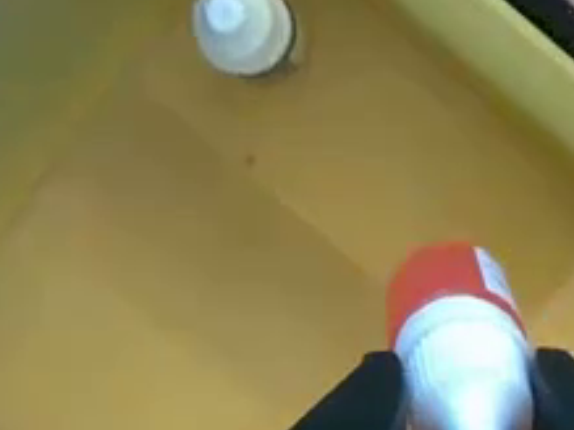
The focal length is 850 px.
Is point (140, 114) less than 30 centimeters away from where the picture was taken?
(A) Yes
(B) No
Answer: A
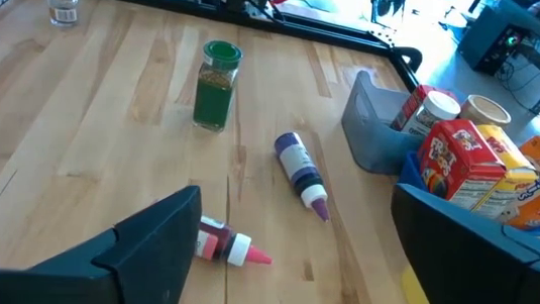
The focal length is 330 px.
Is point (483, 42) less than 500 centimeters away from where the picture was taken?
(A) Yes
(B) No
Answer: A
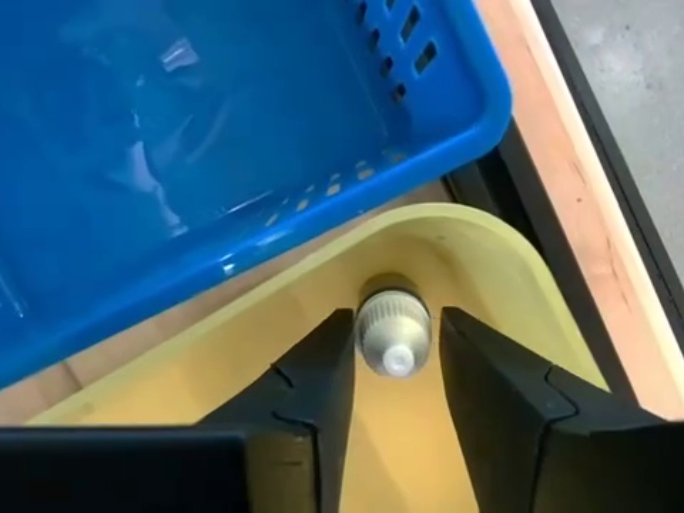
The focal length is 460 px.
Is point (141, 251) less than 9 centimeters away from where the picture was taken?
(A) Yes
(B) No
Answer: B
